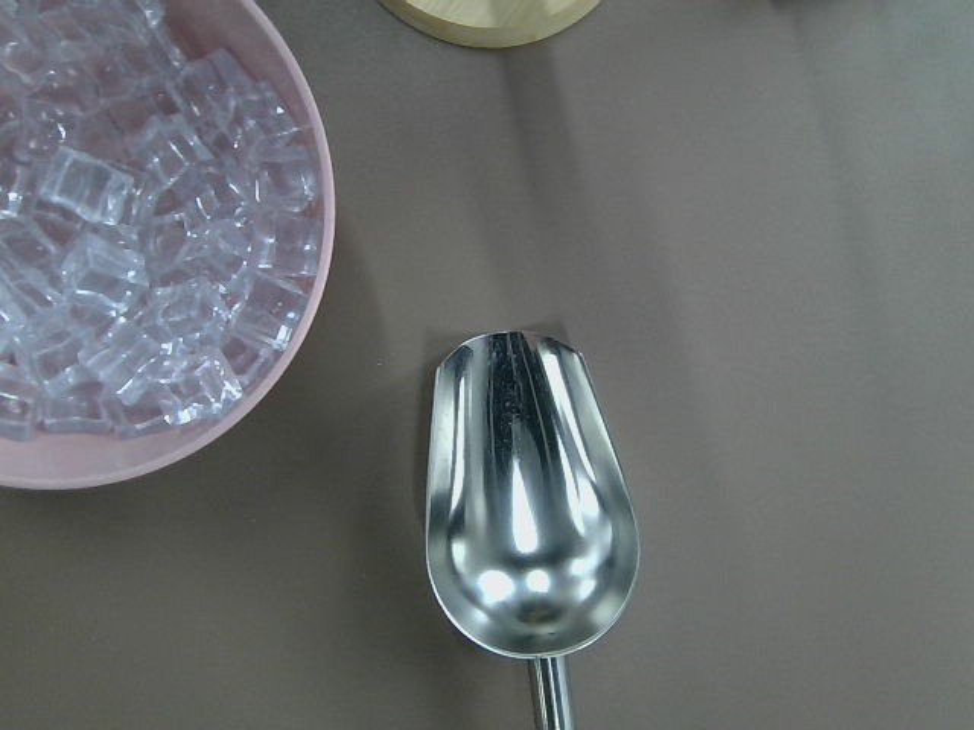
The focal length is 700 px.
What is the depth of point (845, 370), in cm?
36.1
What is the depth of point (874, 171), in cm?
35.2
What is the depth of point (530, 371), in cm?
33.4
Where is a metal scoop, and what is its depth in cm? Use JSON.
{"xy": [533, 539], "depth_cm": 33.1}
